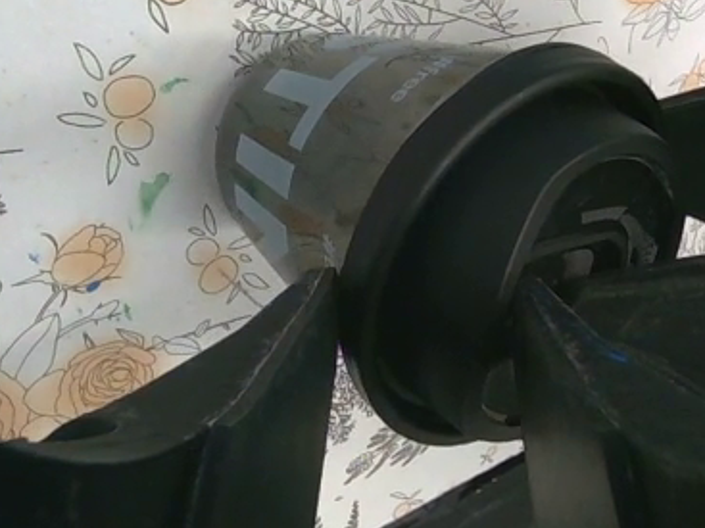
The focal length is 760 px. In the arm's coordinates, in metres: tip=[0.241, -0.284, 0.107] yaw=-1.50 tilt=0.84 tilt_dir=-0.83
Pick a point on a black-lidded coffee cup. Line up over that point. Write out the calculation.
Black-lidded coffee cup: pixel (440, 173)
Going straight down, the gripper lands at: (258, 195)
Gap right in the picture ~ -0.002 m
Gap up in the picture ~ 0.028 m
Picture right, in the arm's axes = (cos(yaw), sin(yaw)) = (cos(-1.50), sin(-1.50)) = (0.071, -0.997)
Picture up, in the arm's axes = (-sin(yaw), cos(yaw)) = (0.997, 0.071)
Move = gap right * picture right + gap up * picture up = -0.002 * (0.071, -0.997) + 0.028 * (0.997, 0.071) = (0.028, 0.004) m
New position = tip + move = (0.241, -0.284) + (0.028, 0.004) = (0.269, -0.280) m
Distance to move = sqrt(0.028**2 + 0.004**2) = 0.028 m
Lined up already (within 0.02 m)? 0.028 >= 0.02, so no
